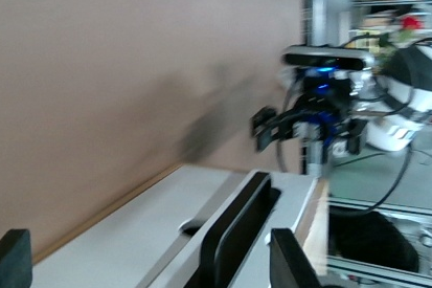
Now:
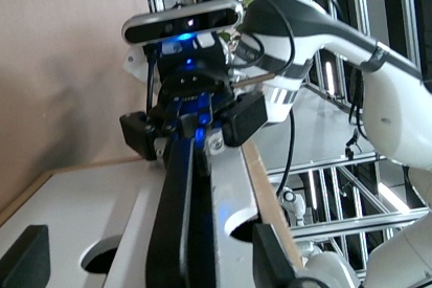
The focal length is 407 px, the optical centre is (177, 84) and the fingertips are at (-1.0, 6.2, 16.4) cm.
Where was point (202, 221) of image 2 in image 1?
[259, 221]
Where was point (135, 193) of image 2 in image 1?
[228, 194]
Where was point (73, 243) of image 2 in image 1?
[177, 216]
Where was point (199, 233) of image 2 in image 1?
[252, 232]
